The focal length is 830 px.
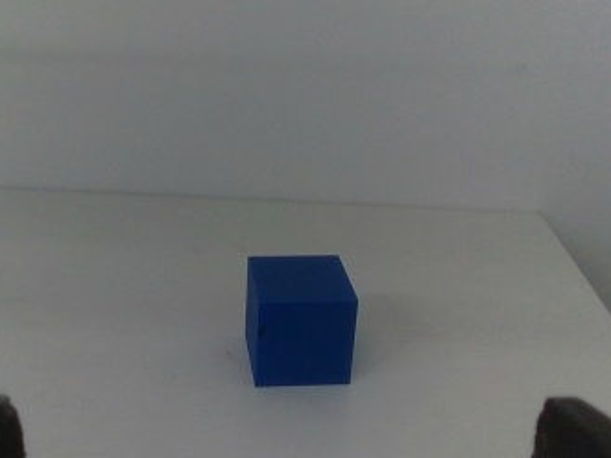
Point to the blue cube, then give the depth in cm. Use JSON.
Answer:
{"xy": [298, 320], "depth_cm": 41.6}

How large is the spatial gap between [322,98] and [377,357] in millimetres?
241

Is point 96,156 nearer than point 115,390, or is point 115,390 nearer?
point 115,390

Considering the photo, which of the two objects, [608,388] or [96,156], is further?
[96,156]

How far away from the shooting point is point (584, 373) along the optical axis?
46.6 centimetres

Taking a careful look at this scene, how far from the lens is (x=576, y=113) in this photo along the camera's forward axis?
2.117ft

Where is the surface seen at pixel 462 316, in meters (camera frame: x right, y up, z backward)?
(0.094, -0.053, -0.517)

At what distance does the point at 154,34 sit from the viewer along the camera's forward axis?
0.613 meters

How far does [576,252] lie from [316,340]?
341 millimetres

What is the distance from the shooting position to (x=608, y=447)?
0.102m

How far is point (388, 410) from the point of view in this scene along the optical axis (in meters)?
0.422

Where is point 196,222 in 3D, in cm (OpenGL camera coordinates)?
(-8.1, 0.5, -62.0)

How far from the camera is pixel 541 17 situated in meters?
0.616

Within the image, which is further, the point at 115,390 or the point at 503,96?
the point at 503,96

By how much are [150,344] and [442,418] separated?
162 millimetres

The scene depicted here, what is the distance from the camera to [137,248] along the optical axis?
0.571 meters

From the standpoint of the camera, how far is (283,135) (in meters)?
0.648

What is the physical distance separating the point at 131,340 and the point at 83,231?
6.18 inches
